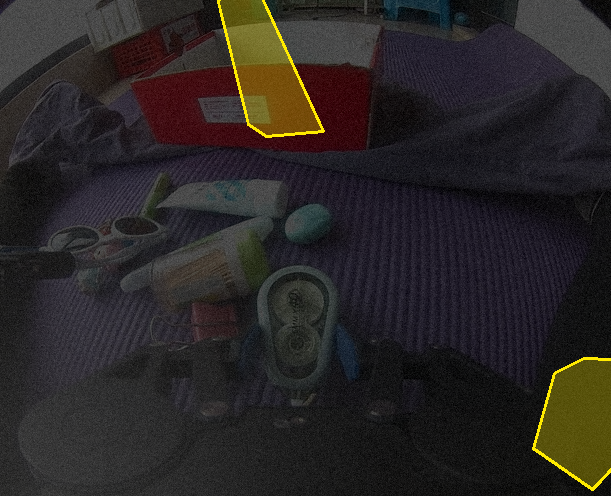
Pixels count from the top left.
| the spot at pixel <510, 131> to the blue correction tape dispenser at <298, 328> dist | 298 millimeters |
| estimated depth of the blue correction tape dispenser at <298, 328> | 146 millimeters |
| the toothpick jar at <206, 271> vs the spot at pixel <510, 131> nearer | the toothpick jar at <206, 271> |
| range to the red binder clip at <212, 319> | 187 millimeters |
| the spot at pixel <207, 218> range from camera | 265 millimeters |
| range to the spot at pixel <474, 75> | 475 millimeters |
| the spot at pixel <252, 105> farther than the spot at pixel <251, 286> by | 68 millimeters |
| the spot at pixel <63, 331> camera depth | 207 millimeters |
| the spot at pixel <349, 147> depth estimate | 274 millimeters |
